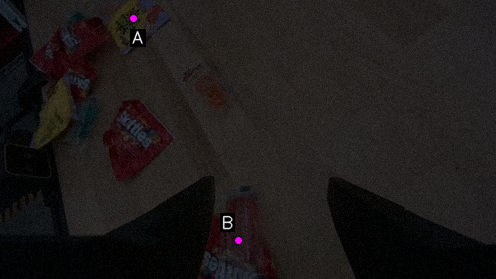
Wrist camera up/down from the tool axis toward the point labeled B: down
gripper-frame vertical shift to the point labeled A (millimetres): 92 up
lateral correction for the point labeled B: left
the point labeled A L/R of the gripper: left
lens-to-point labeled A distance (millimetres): 333
